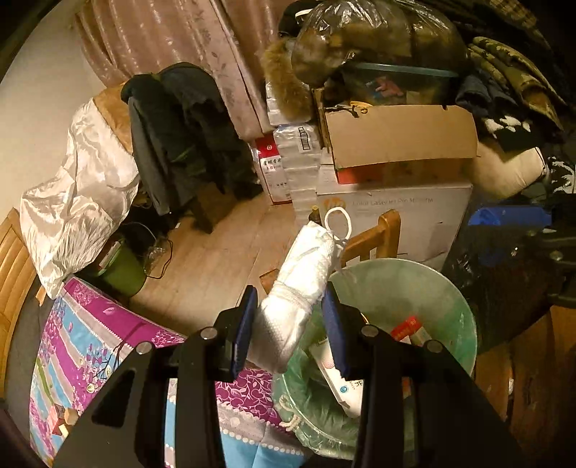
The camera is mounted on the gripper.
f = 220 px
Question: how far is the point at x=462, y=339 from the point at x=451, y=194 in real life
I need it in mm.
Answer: 481 mm

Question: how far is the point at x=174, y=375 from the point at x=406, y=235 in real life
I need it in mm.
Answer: 742 mm

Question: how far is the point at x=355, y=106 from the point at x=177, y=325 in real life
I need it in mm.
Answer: 1136 mm

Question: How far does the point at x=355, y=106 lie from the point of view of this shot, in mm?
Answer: 433 mm

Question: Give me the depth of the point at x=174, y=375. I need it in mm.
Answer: 63 mm

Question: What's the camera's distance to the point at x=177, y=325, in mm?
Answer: 924 mm

